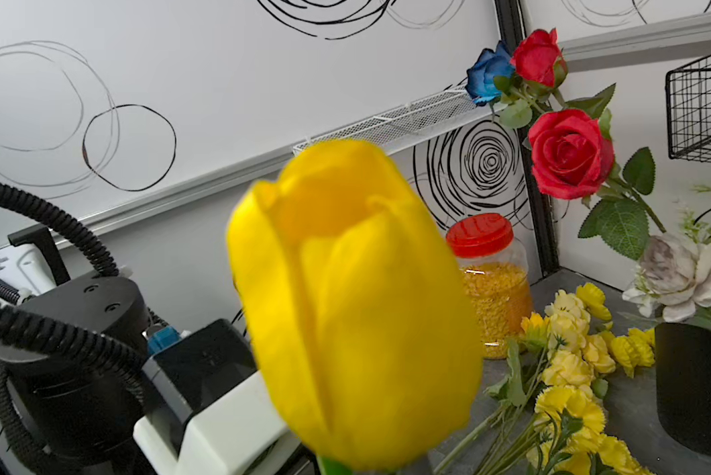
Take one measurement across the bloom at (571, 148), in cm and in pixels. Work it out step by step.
Actual span ≈ 5.8 cm
Opposite edges: (567, 109), (577, 197)
Span in the image = √((577 − 567)² + (197 − 109)²) = 89 px
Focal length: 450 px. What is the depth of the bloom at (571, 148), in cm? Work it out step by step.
Distance = focal length × actual span / span in the image = 450 × 5.8 / 89 = 29.3 cm
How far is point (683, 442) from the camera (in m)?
0.517
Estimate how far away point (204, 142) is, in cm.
69.7
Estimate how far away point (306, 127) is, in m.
0.757
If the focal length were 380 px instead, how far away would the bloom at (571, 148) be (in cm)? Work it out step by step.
Distance = focal length × actual span / span in the image = 380 × 5.8 / 89 = 24.8 cm
